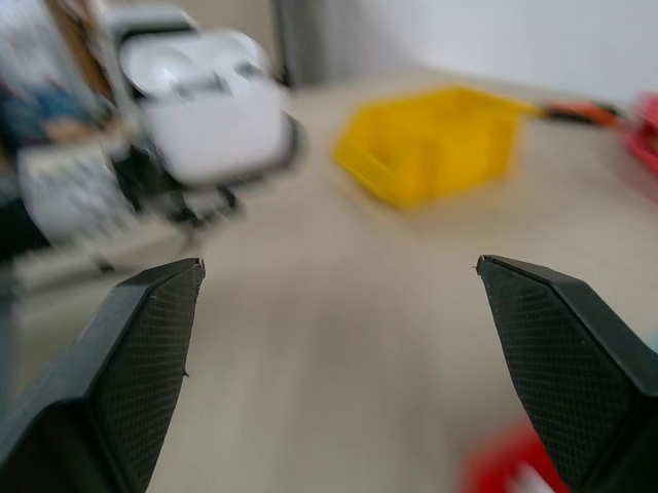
**Question:** Give me the depth of point [577, 437].
**Answer:** It's 6.6 centimetres away.

**Question:** Give me the depth of point [80, 212].
**Answer:** It's 26.0 centimetres away.

**Question:** Give me the depth of point [597, 309].
**Answer:** It's 6.8 centimetres away.

